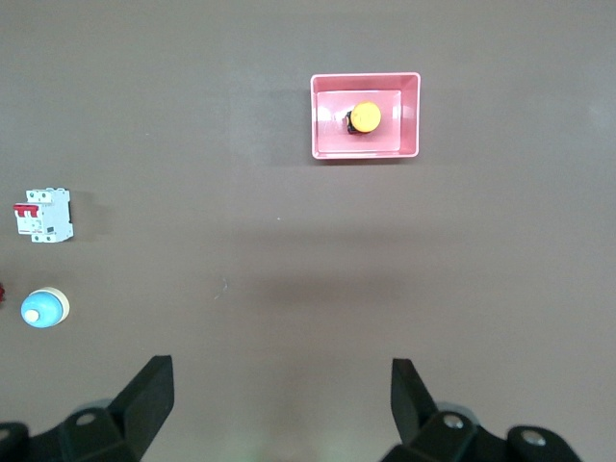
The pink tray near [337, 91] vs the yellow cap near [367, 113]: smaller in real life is the yellow cap.
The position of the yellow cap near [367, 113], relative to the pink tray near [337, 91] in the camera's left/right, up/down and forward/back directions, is 3 cm right, 5 cm down and 7 cm back.
